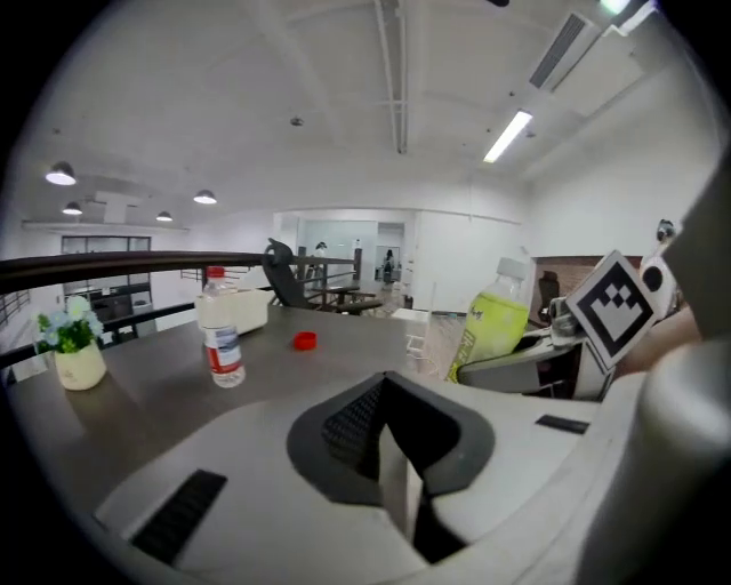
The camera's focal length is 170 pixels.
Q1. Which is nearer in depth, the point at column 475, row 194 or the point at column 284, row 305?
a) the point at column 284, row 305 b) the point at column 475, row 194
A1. a

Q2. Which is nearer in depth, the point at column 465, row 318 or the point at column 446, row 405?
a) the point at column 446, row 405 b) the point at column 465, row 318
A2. a

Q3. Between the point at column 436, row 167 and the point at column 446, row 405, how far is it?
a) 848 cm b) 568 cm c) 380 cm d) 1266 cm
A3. c

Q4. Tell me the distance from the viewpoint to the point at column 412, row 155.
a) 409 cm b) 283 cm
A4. b

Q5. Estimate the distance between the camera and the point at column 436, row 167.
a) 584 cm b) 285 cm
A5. b

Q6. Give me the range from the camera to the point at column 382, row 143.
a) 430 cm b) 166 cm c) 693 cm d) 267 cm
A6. d

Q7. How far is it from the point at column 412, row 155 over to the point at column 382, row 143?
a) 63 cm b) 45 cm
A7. a

